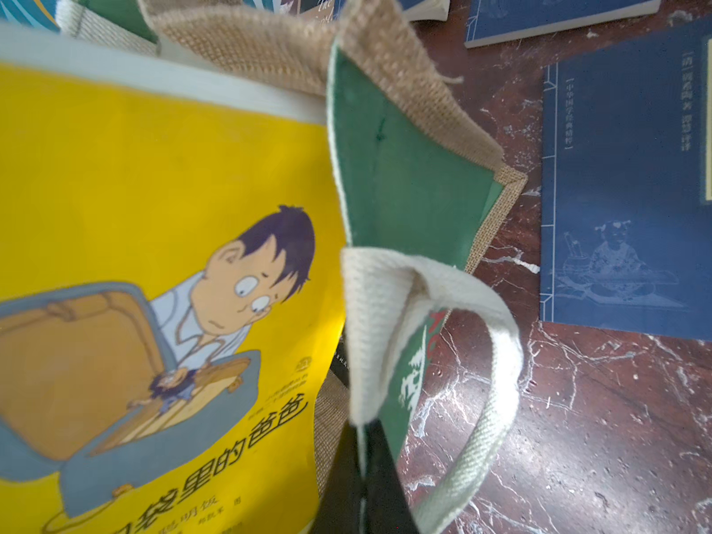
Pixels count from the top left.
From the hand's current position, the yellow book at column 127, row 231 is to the left.
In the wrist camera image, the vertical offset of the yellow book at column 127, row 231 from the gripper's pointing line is 0.06m up.
